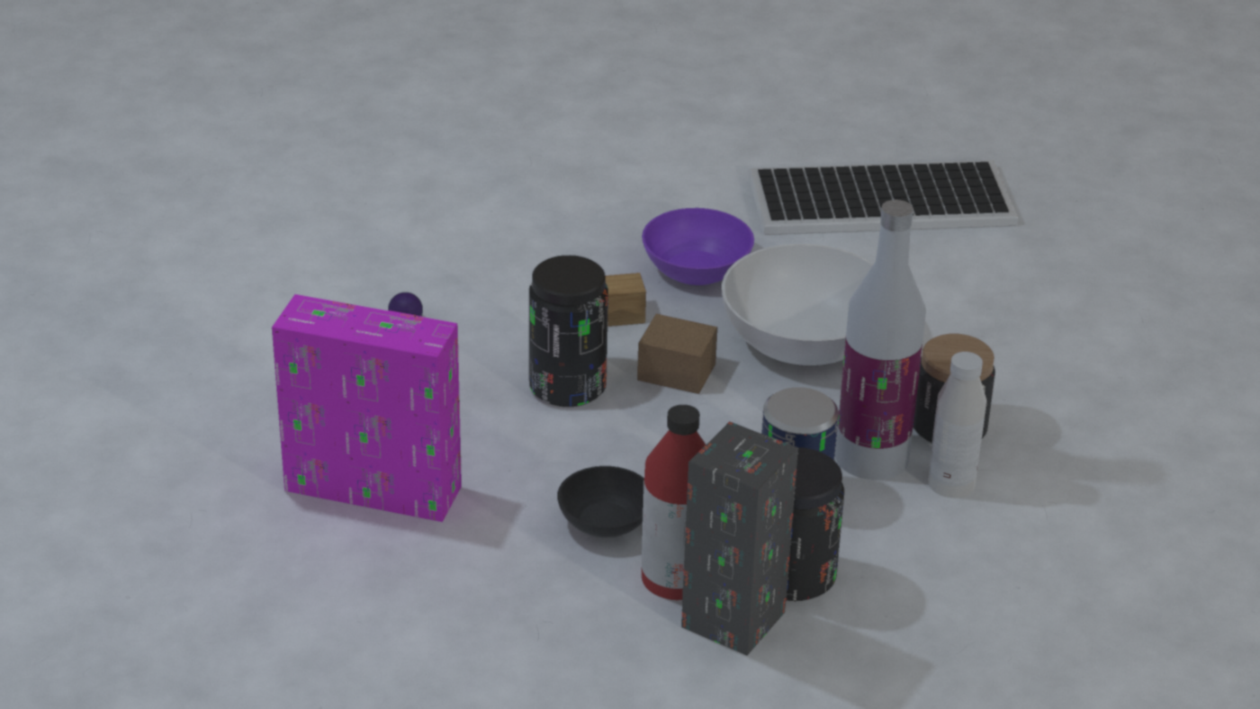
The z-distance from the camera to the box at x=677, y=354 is 254 cm.
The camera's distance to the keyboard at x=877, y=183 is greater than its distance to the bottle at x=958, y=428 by 50 cm.
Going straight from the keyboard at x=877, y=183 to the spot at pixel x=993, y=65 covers 38 cm.
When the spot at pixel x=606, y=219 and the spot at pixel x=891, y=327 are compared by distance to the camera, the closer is the spot at pixel x=891, y=327.
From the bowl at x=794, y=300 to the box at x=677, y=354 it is 21 cm.
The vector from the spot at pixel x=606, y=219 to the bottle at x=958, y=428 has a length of 62 cm.
